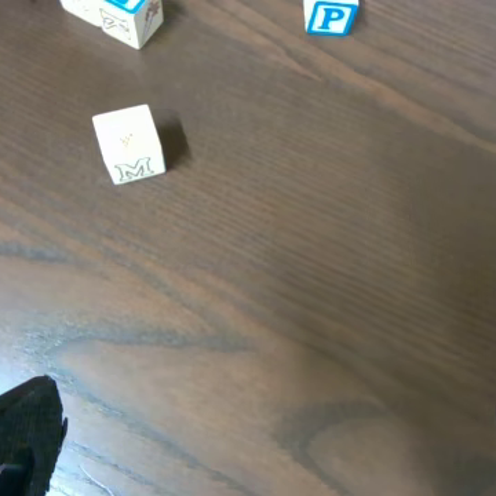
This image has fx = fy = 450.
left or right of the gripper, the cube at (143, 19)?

left

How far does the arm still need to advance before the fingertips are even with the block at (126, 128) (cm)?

17.1 centimetres

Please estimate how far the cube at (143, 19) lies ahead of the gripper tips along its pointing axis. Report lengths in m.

0.232 metres

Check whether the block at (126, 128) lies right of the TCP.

no

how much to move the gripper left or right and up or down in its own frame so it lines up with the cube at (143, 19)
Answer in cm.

8.0 centimetres to the left; 8.4 centimetres up

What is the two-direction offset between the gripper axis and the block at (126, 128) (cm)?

8.0 centimetres to the left; 2.9 centimetres up

